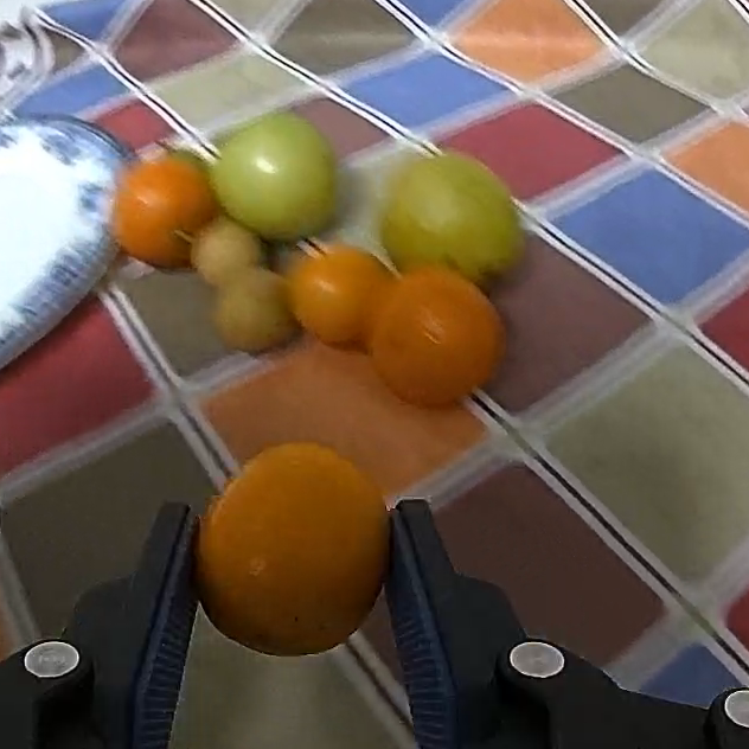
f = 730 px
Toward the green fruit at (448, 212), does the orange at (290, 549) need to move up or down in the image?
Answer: up
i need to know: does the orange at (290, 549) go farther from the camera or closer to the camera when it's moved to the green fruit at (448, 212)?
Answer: farther
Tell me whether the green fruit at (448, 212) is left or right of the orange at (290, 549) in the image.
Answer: right
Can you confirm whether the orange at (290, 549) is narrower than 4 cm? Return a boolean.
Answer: true
